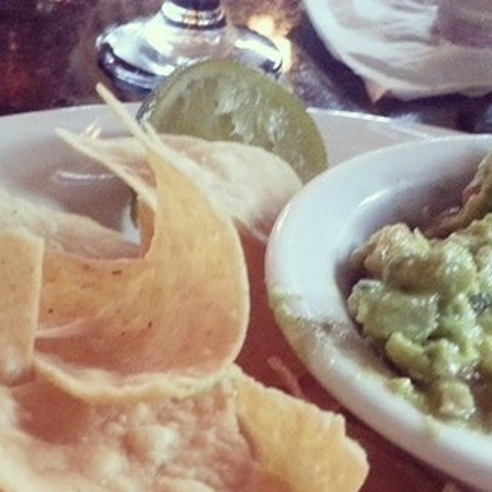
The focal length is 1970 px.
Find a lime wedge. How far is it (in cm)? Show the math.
Position in the image: (237, 113)
Endpoints: (157, 87), (322, 140)
Size in pixels = √((322 − 157)² + (140 − 87)²) = 173 px
Real size ≈ 4.0 cm
Distance from the camera = focal length × real size / size in pixels = 1970 × 4.0 / 173 = 45.5 cm
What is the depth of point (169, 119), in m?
0.445
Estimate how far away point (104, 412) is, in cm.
35.6
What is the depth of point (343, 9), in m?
0.585
